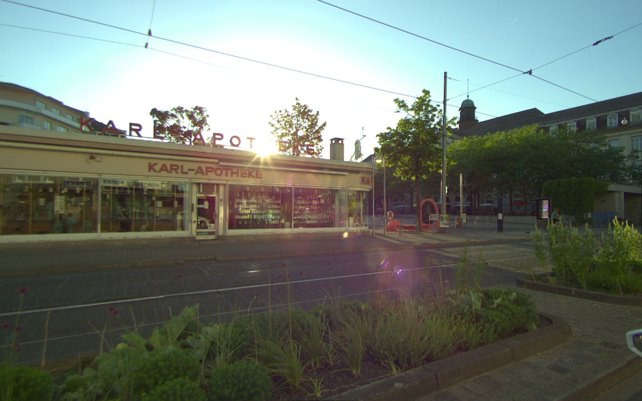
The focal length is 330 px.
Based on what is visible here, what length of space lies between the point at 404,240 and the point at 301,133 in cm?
1348

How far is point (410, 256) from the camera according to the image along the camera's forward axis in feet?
34.7

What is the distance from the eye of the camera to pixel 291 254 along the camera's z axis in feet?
34.7

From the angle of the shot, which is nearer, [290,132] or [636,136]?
[290,132]

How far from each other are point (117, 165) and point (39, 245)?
12.1 feet

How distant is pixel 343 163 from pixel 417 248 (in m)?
6.88

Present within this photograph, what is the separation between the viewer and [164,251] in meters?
10.7

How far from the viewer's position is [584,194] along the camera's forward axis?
34938 millimetres

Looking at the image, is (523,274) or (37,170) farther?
(37,170)

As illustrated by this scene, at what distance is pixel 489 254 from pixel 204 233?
38.7 ft

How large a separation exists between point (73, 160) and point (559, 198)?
43321 mm

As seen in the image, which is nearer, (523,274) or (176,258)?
(523,274)

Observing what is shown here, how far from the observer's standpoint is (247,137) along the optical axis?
51.6ft

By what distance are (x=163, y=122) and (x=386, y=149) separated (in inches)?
725

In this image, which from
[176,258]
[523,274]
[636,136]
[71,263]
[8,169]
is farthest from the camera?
[636,136]

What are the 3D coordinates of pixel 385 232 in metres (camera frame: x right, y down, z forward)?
(3.80, 1.73, 20.34)

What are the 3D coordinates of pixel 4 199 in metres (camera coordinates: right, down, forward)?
(-12.27, -0.12, 12.68)

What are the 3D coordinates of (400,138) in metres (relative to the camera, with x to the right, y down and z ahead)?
(5.42, -4.38, 23.10)

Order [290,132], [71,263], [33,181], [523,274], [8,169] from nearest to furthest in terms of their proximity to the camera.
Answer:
[523,274], [71,263], [8,169], [33,181], [290,132]

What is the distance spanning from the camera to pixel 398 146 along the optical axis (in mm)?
23137

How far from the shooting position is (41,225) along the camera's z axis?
1233 centimetres

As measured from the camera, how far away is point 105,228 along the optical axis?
43.3 ft

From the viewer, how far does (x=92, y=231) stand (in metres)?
12.6
